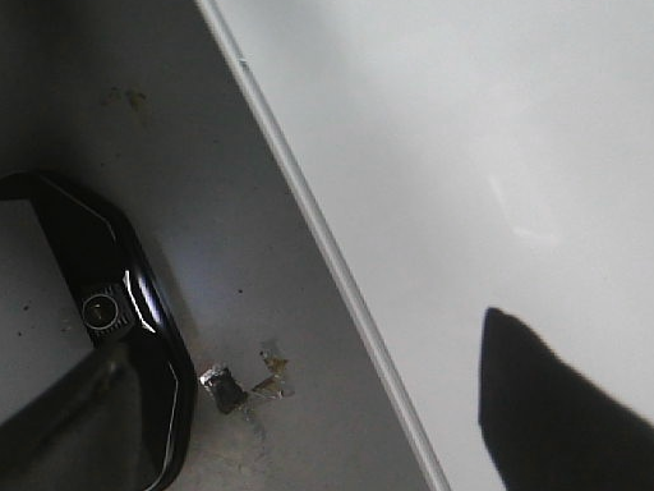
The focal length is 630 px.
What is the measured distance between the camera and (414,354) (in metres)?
0.399

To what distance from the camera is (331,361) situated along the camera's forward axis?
107.9 cm

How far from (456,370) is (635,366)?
104 millimetres

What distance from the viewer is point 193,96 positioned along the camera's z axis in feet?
3.595

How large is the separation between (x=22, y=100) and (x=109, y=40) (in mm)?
181

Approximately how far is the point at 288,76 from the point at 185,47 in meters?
0.771

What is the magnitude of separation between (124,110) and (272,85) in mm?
745

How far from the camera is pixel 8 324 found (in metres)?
0.704

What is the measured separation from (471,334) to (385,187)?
9.7 centimetres

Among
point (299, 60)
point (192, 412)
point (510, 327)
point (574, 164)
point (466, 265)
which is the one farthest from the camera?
point (192, 412)

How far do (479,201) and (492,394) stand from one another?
0.227 m

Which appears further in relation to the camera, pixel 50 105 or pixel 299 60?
pixel 50 105

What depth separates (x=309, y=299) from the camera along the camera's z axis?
1.084m

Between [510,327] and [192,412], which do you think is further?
[192,412]

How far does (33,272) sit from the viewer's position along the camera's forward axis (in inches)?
31.31

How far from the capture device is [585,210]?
29.0 centimetres

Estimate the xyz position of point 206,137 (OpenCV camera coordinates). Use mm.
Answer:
(-213, -190, 1092)

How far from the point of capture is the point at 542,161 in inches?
11.71

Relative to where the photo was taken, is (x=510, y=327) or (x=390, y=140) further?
(x=390, y=140)

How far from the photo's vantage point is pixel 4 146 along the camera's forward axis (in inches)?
40.99

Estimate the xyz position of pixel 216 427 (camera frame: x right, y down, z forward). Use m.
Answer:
(-0.182, 0.299, 1.051)

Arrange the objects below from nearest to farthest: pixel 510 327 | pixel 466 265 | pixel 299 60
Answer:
pixel 510 327, pixel 466 265, pixel 299 60

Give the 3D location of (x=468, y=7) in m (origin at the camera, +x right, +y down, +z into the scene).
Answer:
(0.067, -0.114, 0.299)
